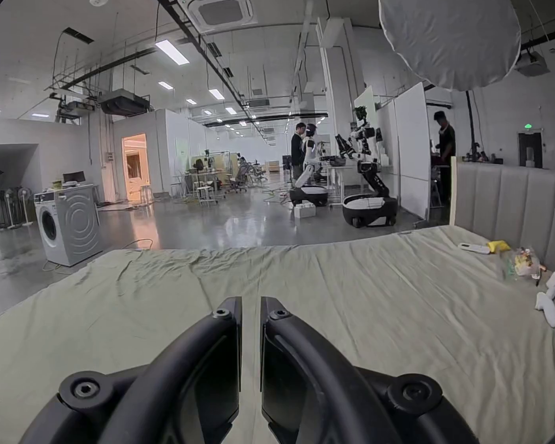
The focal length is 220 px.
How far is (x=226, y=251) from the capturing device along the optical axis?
104.0cm

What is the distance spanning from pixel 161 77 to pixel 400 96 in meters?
7.191

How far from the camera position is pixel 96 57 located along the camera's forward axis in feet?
11.609

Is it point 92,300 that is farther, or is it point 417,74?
point 417,74

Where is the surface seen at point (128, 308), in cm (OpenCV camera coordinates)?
(-44.8, 28.1, 56.4)

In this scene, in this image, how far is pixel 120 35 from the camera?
310.0cm

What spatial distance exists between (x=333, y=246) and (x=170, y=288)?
70.9 cm

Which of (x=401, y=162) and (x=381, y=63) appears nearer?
(x=401, y=162)

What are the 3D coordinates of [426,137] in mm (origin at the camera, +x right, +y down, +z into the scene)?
(1868, -975, 2265)

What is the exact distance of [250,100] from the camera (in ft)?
22.939

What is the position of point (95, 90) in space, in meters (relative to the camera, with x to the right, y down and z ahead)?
(-5.673, -4.086, 4.649)

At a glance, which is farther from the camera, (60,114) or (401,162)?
(60,114)

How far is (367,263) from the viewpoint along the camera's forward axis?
0.822 meters

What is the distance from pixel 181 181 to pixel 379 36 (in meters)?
8.254

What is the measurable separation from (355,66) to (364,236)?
17.621ft

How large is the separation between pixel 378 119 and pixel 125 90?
673.6 centimetres

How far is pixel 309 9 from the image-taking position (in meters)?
3.327

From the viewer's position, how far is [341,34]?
4.856 metres

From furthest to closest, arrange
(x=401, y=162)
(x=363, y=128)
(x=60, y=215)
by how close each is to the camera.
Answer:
1. (x=401, y=162)
2. (x=363, y=128)
3. (x=60, y=215)

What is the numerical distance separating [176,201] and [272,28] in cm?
584.1

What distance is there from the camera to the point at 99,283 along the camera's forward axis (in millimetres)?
688

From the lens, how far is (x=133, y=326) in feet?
1.590

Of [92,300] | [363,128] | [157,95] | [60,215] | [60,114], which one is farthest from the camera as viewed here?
[157,95]
